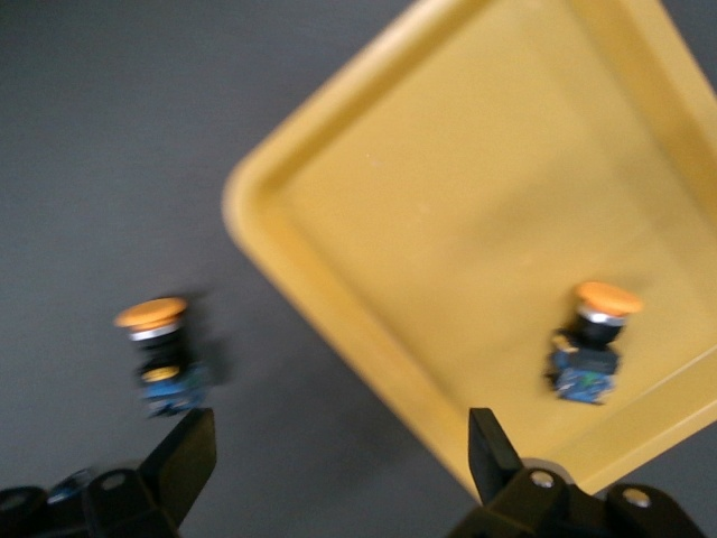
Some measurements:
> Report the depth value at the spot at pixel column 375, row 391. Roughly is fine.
Approximately 33 centimetres
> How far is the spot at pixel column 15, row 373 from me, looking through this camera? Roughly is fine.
Approximately 33 centimetres
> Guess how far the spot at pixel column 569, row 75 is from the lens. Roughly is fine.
Approximately 26 centimetres
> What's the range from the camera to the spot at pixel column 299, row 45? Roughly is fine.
Approximately 27 centimetres
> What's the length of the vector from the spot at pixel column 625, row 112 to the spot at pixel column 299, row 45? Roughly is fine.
Approximately 21 centimetres
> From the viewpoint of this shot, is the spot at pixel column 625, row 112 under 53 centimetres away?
Yes
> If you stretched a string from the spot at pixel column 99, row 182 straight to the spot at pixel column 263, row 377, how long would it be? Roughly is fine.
Approximately 18 centimetres
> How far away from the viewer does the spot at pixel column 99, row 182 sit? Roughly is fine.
Approximately 29 centimetres
